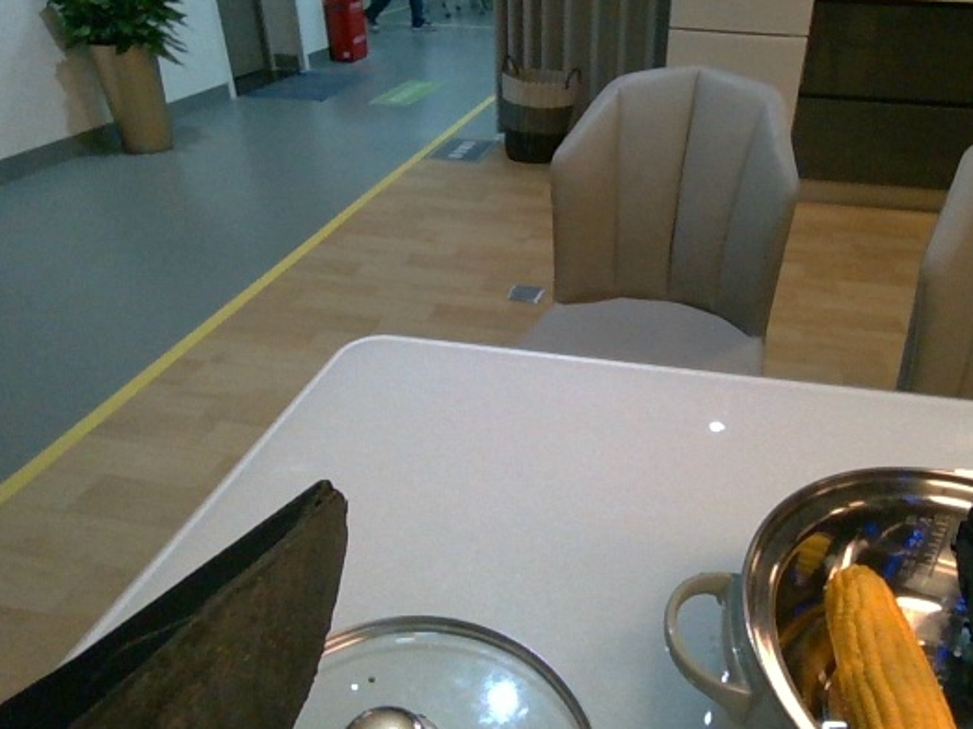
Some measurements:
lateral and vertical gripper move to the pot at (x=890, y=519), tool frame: 17.5 centimetres right, then 23.3 centimetres down
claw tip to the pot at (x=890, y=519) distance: 38.8 centimetres
